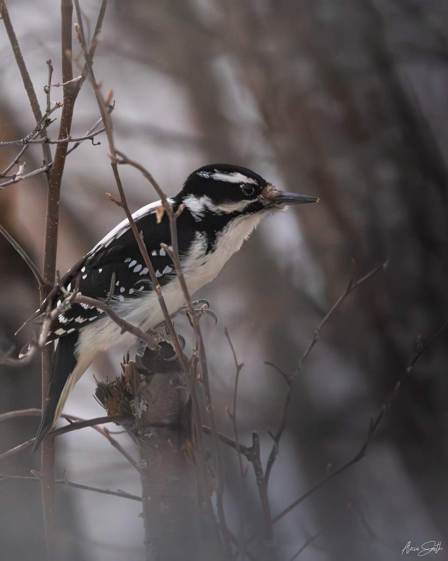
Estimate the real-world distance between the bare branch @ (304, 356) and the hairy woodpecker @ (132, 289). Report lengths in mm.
Straight line: 108 millimetres.

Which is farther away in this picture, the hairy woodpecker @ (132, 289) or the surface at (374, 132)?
The surface at (374, 132) sits farther back.

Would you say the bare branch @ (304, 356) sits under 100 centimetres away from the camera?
Yes

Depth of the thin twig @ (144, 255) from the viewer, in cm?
37 centimetres from the camera.

